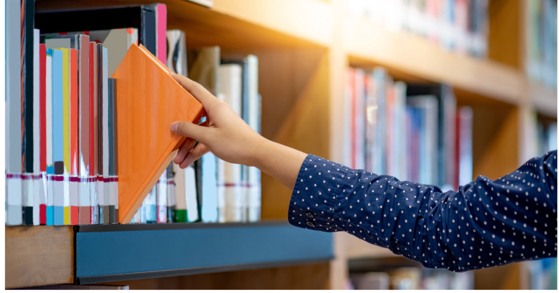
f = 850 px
| the red book at (42, 123) distance to camera (m) | 1.077 |
| depth reading for the blue book at (58, 137) (m) | 1.088 |
| depth reading for the orange book at (146, 124) (m) | 1.155 |
| pixel (245, 198)/the shirt cuff farther from lens | pixel (245, 198) |
| 3D dist the red book at (42, 123) to the blue book at (58, 137) (m) | 0.027 |
